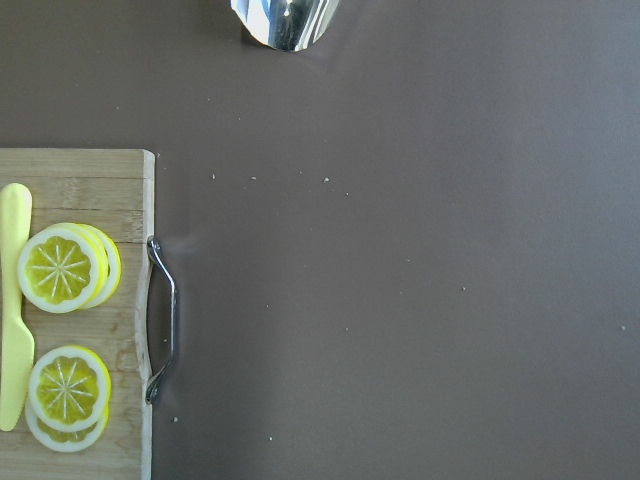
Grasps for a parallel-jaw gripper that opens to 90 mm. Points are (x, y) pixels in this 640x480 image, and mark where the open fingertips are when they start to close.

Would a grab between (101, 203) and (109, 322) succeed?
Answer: No

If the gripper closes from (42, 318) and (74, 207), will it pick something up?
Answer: Yes

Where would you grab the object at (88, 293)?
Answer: [[64, 207], [78, 325]]

